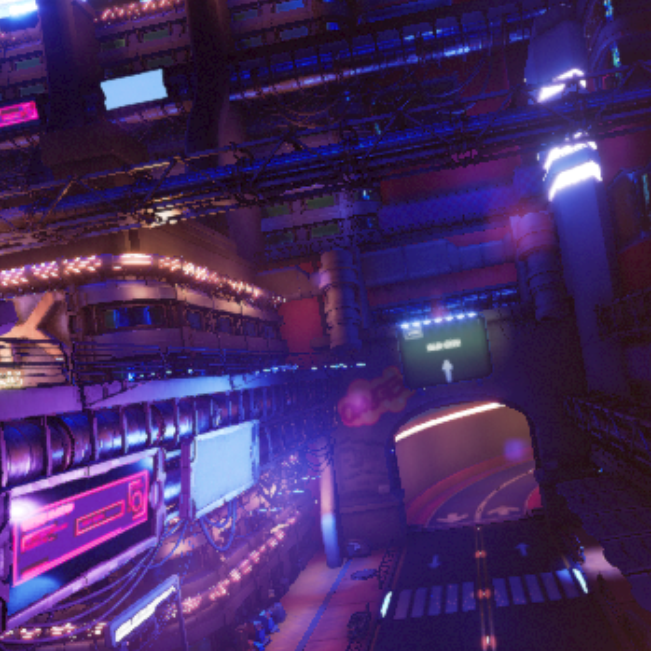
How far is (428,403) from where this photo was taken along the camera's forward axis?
52.6 m

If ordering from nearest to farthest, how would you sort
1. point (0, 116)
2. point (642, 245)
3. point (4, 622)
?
point (4, 622), point (642, 245), point (0, 116)

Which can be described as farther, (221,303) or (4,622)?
(221,303)

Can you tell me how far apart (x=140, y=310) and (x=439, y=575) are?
26920 mm

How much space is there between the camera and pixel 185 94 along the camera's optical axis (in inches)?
2434

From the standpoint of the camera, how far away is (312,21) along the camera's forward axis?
65040mm

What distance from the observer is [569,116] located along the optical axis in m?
24.4

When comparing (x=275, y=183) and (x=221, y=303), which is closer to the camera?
(x=275, y=183)

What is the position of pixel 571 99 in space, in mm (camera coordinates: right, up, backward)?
(10737, 9746, -25073)

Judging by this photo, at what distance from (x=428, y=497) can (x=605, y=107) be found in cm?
4939

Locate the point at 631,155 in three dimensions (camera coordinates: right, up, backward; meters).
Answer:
(21.09, 11.64, -39.06)

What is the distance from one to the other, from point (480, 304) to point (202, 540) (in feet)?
101

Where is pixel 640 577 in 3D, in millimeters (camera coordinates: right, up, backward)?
(11856, -9469, -20618)

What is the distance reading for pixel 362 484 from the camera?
167 ft

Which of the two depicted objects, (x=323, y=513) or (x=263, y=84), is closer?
(x=323, y=513)

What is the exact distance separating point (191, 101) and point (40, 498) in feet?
177

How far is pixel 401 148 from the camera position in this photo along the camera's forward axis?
85.0ft

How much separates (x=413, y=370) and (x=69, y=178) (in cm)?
3010

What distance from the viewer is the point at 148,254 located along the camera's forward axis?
112 feet

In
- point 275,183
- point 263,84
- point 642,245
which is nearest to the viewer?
point 275,183

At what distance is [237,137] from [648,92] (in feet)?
149

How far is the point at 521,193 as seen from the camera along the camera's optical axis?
5418 centimetres

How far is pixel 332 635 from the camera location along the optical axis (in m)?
34.6
